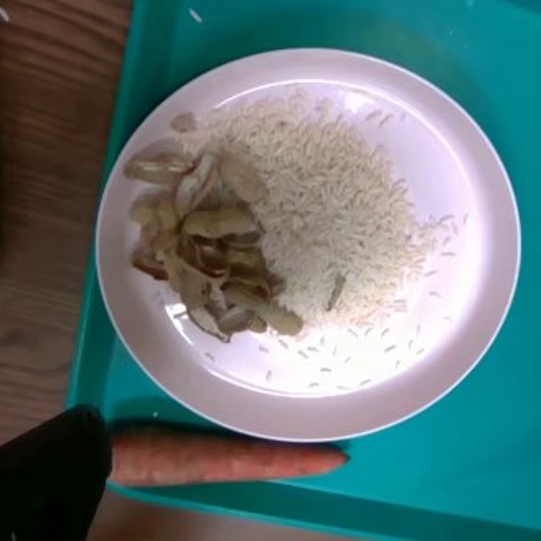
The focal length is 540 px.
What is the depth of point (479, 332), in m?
0.259
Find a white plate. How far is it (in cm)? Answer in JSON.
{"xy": [338, 393], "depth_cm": 27.8}
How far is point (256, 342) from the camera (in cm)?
26.7
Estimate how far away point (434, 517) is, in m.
0.321
